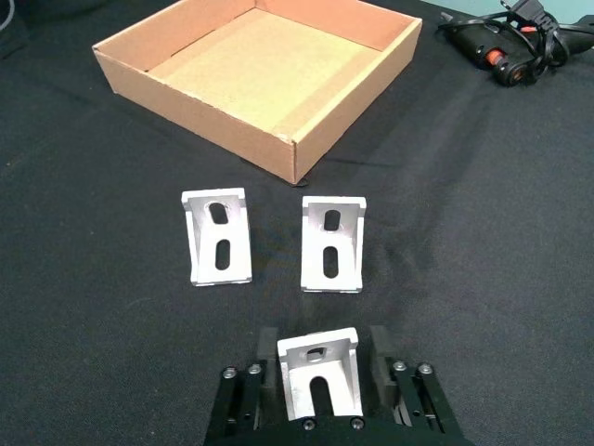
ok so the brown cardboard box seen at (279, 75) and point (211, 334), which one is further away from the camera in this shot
brown cardboard box seen at (279, 75)

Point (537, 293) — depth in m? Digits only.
0.217

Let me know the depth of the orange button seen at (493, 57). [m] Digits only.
0.340

